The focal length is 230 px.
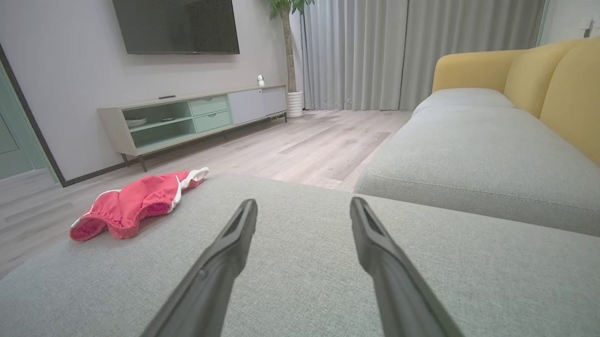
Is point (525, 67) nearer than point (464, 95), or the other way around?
point (525, 67)

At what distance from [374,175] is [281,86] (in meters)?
2.83

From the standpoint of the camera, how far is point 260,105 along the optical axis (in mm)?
2816

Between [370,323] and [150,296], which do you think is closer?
[370,323]

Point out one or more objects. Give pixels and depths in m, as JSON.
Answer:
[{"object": "dark TV", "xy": [176, 26], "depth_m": 2.115}]

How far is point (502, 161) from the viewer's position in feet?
1.80

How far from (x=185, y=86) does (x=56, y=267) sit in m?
2.52

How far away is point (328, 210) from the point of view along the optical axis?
383mm

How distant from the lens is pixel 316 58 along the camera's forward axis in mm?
3883

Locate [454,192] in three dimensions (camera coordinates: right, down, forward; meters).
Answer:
(0.348, 0.014, 0.514)

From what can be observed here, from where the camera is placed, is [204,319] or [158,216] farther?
[158,216]

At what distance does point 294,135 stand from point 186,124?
1.06 metres

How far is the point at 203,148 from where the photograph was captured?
2.35 metres

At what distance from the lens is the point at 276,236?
0.33 metres

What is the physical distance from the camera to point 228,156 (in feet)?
6.70

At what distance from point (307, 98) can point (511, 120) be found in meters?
3.67

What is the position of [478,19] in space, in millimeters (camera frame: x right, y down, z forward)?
(2164, -2028, 2676)

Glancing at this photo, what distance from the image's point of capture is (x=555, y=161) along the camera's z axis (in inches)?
21.07
